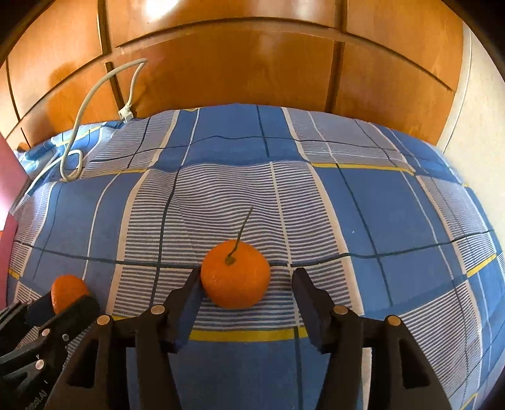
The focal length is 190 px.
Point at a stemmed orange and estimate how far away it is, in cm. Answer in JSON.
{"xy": [235, 277], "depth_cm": 9.3}
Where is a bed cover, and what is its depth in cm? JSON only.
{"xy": [363, 196], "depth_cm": 16.1}
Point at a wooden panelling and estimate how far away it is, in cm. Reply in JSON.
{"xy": [237, 69], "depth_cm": 23.7}
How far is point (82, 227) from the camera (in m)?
0.137
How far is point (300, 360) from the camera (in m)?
0.085
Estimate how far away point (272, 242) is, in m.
0.134
